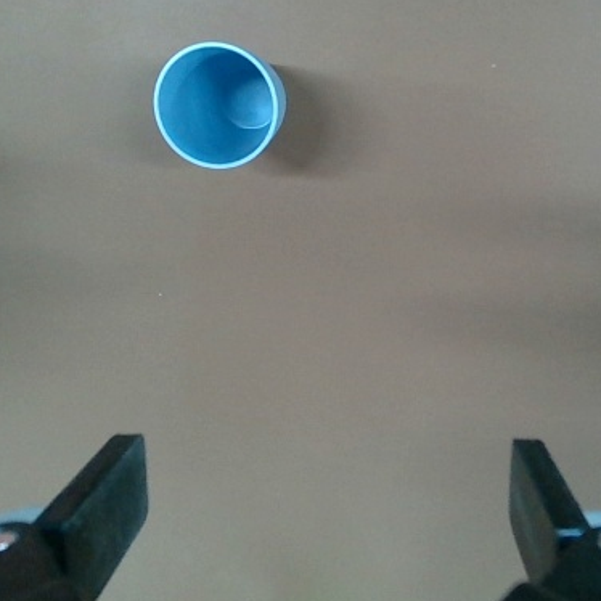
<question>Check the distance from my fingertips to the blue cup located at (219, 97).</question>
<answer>375 millimetres</answer>
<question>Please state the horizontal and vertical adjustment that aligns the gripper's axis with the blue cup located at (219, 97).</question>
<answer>left by 108 millimetres; up by 123 millimetres</answer>
